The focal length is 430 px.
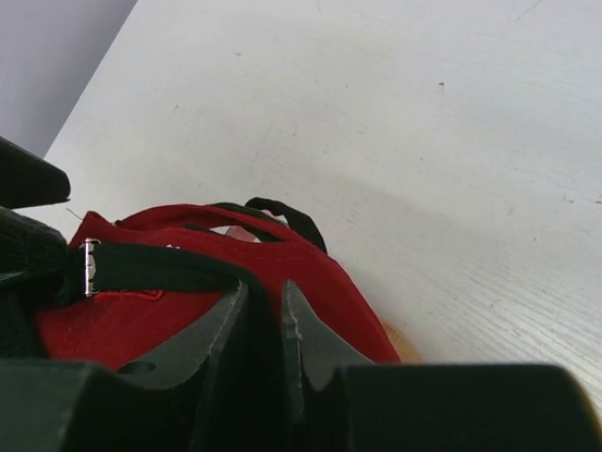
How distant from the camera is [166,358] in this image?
79 mm

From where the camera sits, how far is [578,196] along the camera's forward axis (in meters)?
0.30

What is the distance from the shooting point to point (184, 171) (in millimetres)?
481

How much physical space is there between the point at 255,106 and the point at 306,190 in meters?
0.12

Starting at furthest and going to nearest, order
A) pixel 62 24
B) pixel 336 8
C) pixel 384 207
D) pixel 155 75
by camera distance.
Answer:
pixel 62 24
pixel 155 75
pixel 336 8
pixel 384 207

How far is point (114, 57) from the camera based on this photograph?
0.62 meters

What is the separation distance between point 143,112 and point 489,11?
40.6cm

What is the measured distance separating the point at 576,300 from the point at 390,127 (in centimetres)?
19.4

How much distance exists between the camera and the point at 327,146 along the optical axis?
1.320 feet

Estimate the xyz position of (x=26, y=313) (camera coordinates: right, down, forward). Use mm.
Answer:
(-98, 31, 146)

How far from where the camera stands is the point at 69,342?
0.14 meters

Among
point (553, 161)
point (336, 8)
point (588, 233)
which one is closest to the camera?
point (588, 233)

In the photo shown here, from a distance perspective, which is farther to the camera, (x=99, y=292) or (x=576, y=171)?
(x=576, y=171)

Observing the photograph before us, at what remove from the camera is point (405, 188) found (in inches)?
13.98

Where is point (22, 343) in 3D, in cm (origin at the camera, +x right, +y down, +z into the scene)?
(-9.4, 4.0, 13.8)

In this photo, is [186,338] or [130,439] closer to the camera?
[130,439]

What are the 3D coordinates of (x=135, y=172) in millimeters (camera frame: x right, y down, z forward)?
(-204, -66, 520)

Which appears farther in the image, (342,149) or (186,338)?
(342,149)

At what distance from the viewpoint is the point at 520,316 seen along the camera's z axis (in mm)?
290

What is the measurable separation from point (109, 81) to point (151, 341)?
0.58m

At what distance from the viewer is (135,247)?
14.8 cm

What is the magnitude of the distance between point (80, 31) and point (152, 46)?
0.16 m

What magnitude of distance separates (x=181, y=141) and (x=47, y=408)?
0.50 metres
